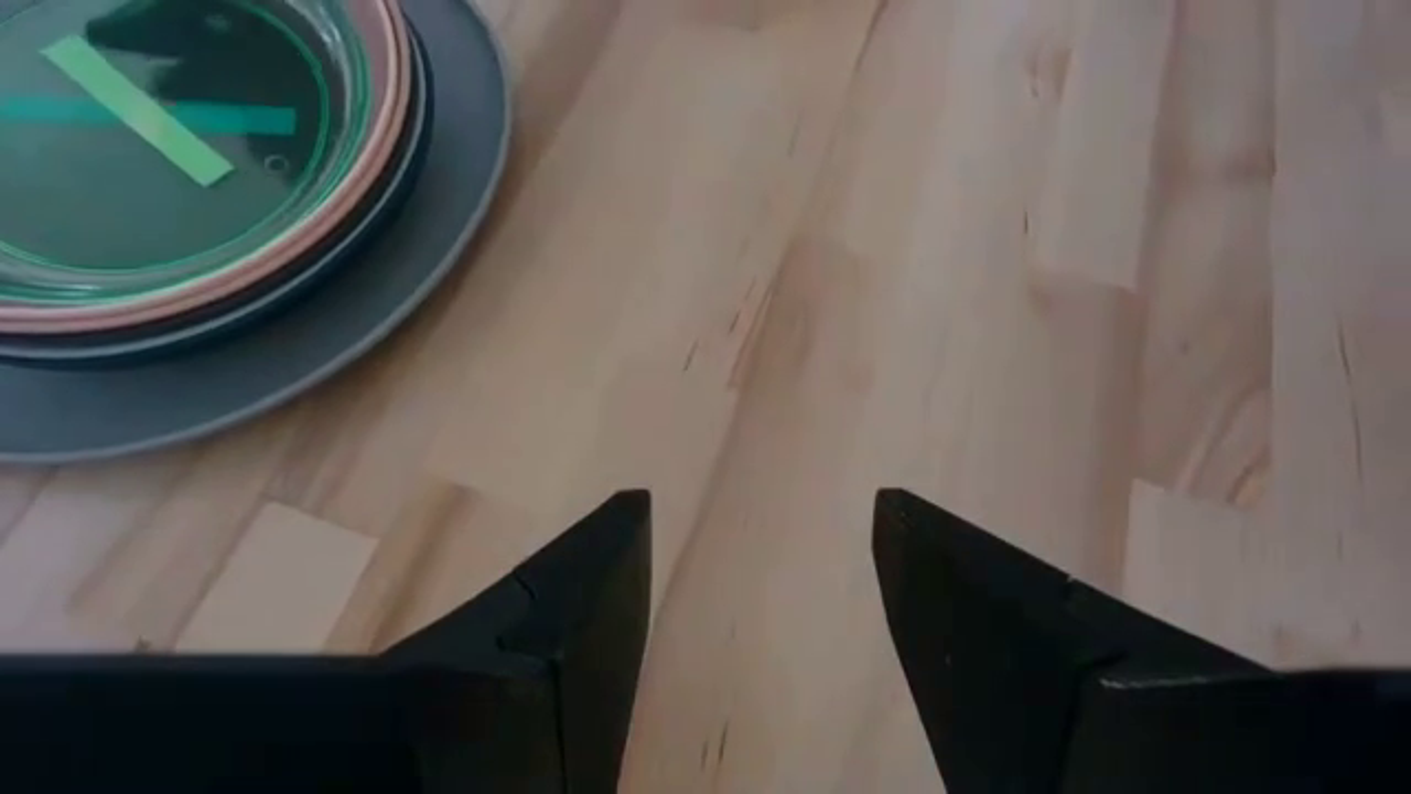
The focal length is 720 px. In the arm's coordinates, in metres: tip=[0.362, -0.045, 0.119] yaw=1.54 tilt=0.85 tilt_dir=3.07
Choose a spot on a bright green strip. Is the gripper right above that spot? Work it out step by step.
Bright green strip: at (135, 109)
Going straight down, the gripper lands at: (723, 666)
Error right in the image ≈ -0.209 m
Error up in the image ≈ 0.175 m
Image right, in the arm's axes = (cos(yaw), sin(yaw)) = (cos(1.54), sin(1.54)) = (0.031, 1.000)
Image up, in the arm's axes = (-sin(yaw), cos(yaw)) = (-1.000, 0.031)
Move = error right × image right + error up × image up = -0.209 × (0.031, 1.000) + 0.175 × (-1.000, 0.031) = (-0.181, -0.204) m
Goal = tip + move = (0.362, -0.045) + (-0.181, -0.204) = (0.181, -0.249) m
Length of the move = √((-0.181)² + (-0.204)²) = 0.273 m
Lined up (within 0.02 m)? 0.273 ≥ 0.02, so no
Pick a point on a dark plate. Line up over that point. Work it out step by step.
Dark plate: at (406, 164)
Going straight down, the gripper lands at: (723, 666)
Error right in the image ≈ -0.119 m
Error up in the image ≈ 0.170 m
Image right, in the arm's axes = (cos(yaw), sin(yaw)) = (cos(1.54), sin(1.54)) = (0.031, 1.000)
Image up, in the arm's axes = (-sin(yaw), cos(yaw)) = (-1.000, 0.031)
Move = error right × image right + error up × image up = -0.119 × (0.031, 1.000) + 0.170 × (-1.000, 0.031) = (-0.174, -0.114) m
Goal = tip + move = (0.362, -0.045) + (-0.174, -0.114) = (0.188, -0.159) m
Length of the move = √((-0.174)² + (-0.114)²) = 0.208 m
Lined up before moving (within 0.02 m)? 0.208 ≥ 0.02, so no
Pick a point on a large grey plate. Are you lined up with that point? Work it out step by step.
Large grey plate: at (331, 309)
Going straight down, the gripper lands at: (723, 666)
Error right in the image ≈ -0.142 m
Error up in the image ≈ 0.118 m
Image right, in the arm's axes = (cos(yaw), sin(yaw)) = (cos(1.54), sin(1.54)) = (0.031, 1.000)
Image up, in the arm's axes = (-sin(yaw), cos(yaw)) = (-1.000, 0.031)
Move = error right × image right + error up × image up = -0.142 × (0.031, 1.000) + 0.118 × (-1.000, 0.031) = (-0.122, -0.138) m
Goal = tip + move = (0.362, -0.045) + (-0.122, -0.138) = (0.240, -0.183) m
Length of the move = √((-0.122)² + (-0.138)²) = 0.184 m
Lined up (within 0.02 m)? 0.184 ≥ 0.02, so no
